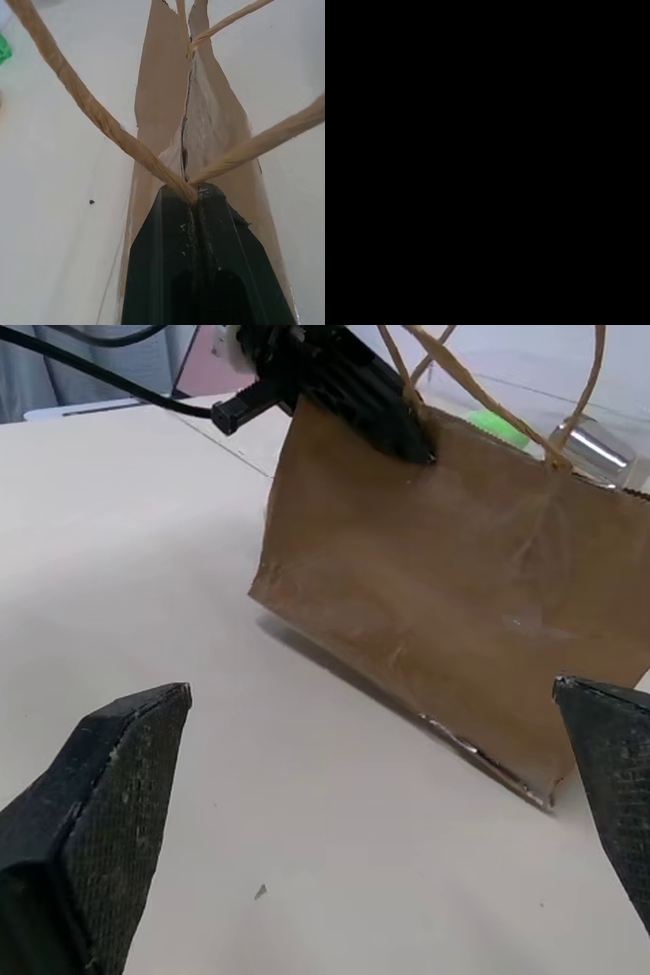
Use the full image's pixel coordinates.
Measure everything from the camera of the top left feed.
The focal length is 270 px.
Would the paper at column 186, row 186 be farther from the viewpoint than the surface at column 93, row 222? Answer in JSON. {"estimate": false}
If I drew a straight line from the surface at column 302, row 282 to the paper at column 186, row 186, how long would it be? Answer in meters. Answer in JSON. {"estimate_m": 0.151}
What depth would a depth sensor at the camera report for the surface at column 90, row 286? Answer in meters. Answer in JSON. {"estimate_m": 0.219}
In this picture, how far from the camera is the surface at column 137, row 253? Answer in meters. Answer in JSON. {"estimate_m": 0.063}
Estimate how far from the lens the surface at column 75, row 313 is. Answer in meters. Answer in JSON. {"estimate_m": 0.212}
